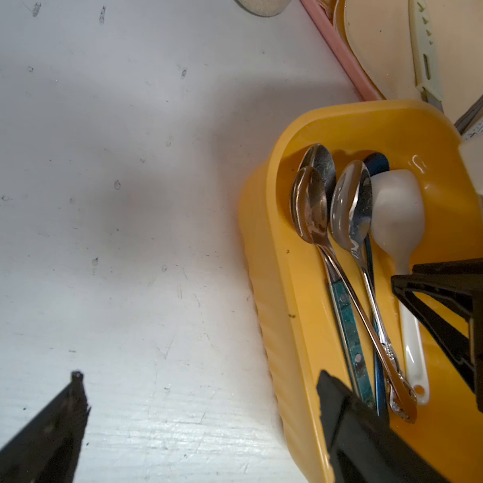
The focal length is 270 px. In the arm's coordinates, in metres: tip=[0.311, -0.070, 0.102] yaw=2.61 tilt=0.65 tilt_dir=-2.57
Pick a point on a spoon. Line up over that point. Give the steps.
Spoon: pixel (399, 208)
Going straight down, the gripper lands at: (157, 329)
Offset right in the picture: about 0.175 m
Offset up in the picture: about 0.079 m
Picture right, in the arm's axes = (cos(yaw), sin(yaw)) = (cos(2.61), sin(2.61)) = (-0.862, 0.507)
Picture up, in the arm's axes = (-sin(yaw), cos(yaw)) = (-0.507, -0.862)
Move = offset right * picture right + offset up * picture up = 0.175 * (-0.862, 0.507) + 0.079 * (-0.507, -0.862) = (-0.191, 0.021) m
New position = tip + move = (0.311, -0.070) + (-0.191, 0.021) = (0.120, -0.049) m
Length of the move = sqrt((-0.191)^2 + 0.021^2) = 0.192 m
Lined up before the move (within 0.02 m)? 0.192 >= 0.02, so no
